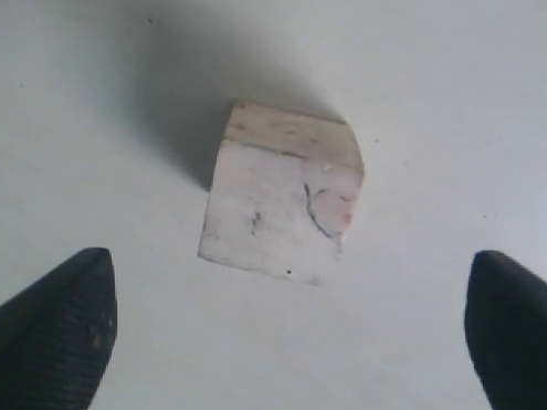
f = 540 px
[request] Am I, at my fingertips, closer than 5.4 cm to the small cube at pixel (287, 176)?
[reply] yes
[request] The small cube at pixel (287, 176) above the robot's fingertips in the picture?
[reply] yes
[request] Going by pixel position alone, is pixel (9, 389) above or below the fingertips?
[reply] below
